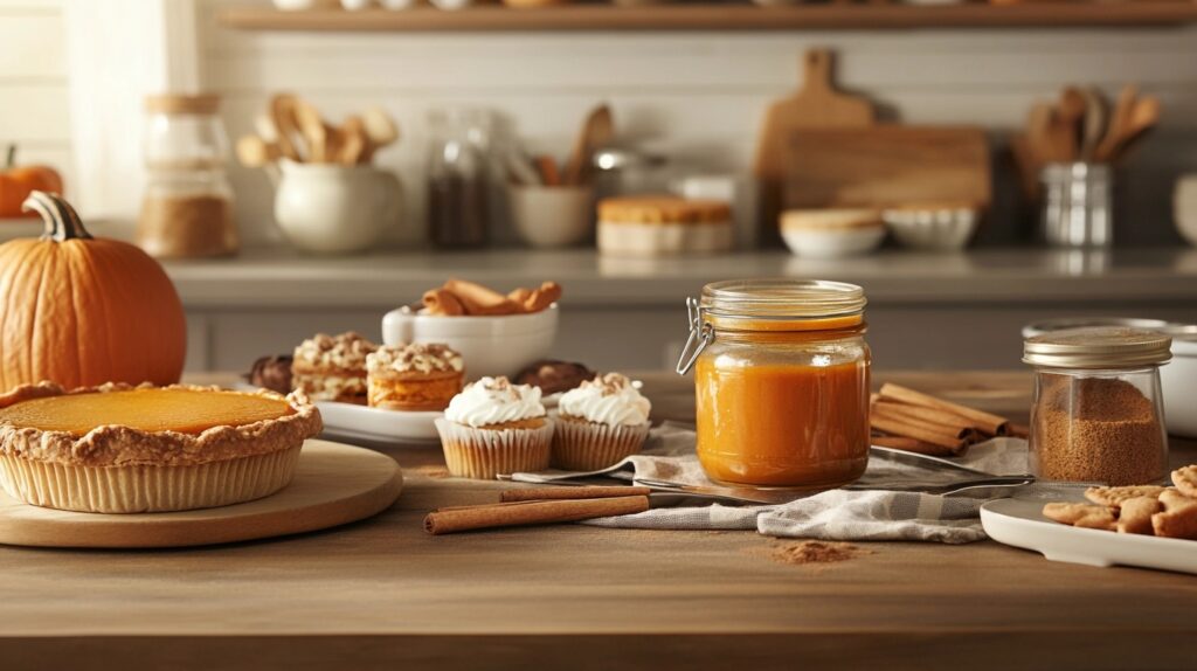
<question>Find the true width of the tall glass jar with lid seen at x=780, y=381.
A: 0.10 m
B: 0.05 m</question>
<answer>A</answer>
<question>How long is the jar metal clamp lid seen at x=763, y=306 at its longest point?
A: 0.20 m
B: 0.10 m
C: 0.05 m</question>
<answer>B</answer>
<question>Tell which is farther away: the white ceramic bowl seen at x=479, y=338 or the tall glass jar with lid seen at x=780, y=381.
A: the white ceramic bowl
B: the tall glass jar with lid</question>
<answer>A</answer>
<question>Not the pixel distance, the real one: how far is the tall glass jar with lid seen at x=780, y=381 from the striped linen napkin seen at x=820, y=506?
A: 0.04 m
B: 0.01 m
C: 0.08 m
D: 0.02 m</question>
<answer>C</answer>
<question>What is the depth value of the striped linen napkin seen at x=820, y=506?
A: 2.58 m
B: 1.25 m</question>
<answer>B</answer>
